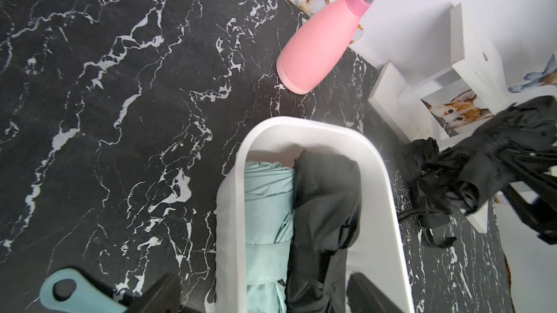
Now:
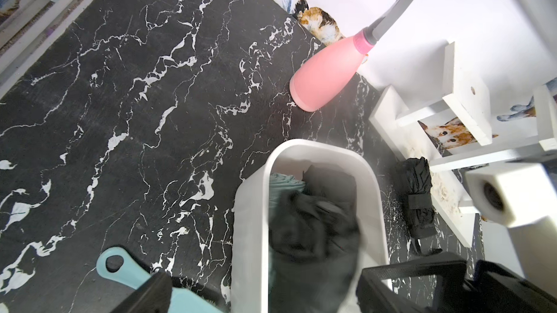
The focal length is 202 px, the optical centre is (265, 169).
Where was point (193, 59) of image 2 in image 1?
[159, 39]
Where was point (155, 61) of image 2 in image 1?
[110, 42]
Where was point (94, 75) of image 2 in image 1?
[32, 60]
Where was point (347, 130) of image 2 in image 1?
[345, 113]
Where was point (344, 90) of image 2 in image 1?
[339, 68]
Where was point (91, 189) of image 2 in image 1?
[30, 199]
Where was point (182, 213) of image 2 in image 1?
[153, 220]
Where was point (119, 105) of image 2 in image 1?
[66, 96]
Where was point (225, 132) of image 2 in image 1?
[202, 121]
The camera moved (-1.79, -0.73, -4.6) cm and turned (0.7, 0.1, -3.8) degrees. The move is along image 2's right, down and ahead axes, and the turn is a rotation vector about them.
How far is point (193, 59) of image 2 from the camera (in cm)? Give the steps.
Same point in image 1: (159, 39)
Lens distortion: small, but non-square pixels can throw off triangulation
Depth ≈ 32.1 cm
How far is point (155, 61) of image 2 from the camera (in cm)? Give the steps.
Same point in image 1: (110, 42)
Lens distortion: small, but non-square pixels can throw off triangulation
Depth ≈ 29.2 cm
